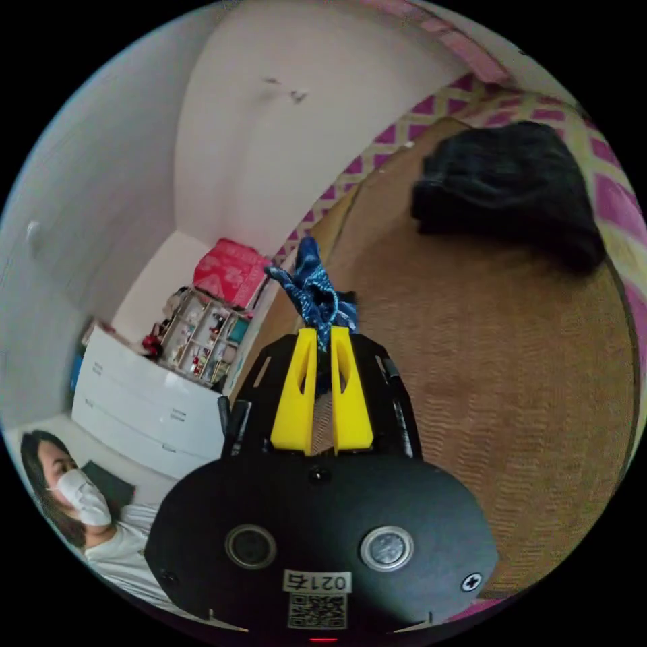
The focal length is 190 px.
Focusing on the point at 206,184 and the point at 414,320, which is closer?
the point at 414,320

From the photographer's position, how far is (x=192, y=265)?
2.730m

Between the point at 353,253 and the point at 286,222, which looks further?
the point at 286,222

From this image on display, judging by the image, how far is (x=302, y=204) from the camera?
74.74 inches

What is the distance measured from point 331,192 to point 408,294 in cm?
182.7

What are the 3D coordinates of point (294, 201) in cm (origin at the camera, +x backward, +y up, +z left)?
(-188.0, 148.0, 35.5)

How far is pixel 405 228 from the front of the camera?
1.687 feet

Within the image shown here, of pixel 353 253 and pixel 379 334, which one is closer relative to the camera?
pixel 379 334

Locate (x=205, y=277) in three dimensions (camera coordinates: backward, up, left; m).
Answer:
(-2.512, 0.806, 1.822)

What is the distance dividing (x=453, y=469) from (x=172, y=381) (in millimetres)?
2770

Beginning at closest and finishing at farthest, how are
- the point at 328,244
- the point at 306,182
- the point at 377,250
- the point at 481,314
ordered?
the point at 481,314, the point at 377,250, the point at 328,244, the point at 306,182

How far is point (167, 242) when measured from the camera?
8.300 feet

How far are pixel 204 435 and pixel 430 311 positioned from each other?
9.462 ft

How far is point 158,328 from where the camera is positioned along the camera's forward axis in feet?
7.352

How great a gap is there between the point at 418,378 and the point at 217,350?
3125 millimetres

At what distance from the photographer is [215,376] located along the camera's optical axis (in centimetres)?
264.4

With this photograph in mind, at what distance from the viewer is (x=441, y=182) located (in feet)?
0.808

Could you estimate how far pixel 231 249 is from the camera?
2681 millimetres

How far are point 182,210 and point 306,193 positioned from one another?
221.9cm

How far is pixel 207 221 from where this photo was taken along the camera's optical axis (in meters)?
2.367

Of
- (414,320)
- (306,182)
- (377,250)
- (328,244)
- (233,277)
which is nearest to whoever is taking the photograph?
(414,320)

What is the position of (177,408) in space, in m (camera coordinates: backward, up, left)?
(-1.880, -0.994, 1.886)

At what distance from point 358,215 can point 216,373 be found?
2.873 m
